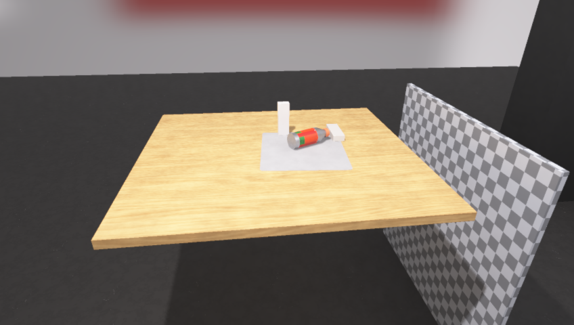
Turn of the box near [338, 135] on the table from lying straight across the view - 83 degrees
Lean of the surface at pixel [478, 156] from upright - 0 degrees
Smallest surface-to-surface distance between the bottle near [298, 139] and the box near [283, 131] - 7.8 cm
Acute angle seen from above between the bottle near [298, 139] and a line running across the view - 33 degrees
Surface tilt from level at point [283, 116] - 90 degrees
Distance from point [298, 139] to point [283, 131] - 14.4 cm
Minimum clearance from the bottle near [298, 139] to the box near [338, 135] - 1.2 cm
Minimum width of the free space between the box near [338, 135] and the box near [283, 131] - 14.6 cm
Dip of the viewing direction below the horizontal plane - 27 degrees
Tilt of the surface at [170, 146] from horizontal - 0 degrees
